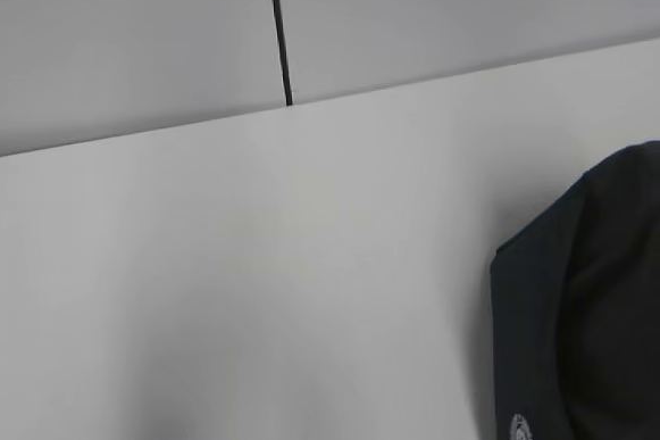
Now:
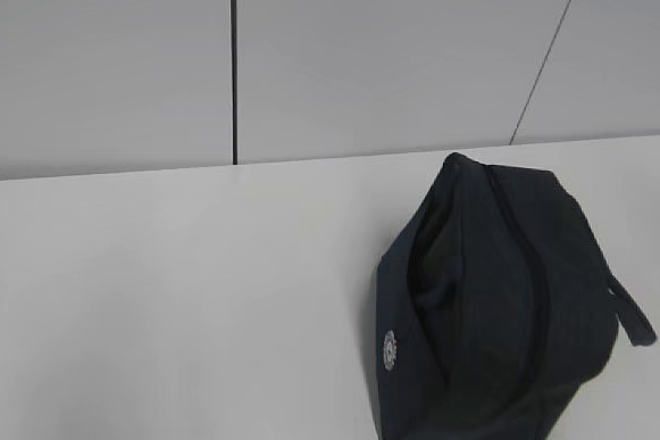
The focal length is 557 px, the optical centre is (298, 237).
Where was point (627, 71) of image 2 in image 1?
out of view
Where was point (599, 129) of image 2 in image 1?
out of view
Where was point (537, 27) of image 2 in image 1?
out of view
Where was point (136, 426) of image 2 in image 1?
out of view
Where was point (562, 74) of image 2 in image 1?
out of view
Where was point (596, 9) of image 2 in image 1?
out of view
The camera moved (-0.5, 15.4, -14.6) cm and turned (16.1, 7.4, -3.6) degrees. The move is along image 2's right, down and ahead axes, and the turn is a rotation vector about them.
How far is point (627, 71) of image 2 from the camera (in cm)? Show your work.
Same point in image 1: out of view, so can't triangulate
Depth ≈ 69.7 cm
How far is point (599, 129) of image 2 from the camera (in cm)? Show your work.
Same point in image 1: out of view, so can't triangulate
Depth ≈ 75.9 cm
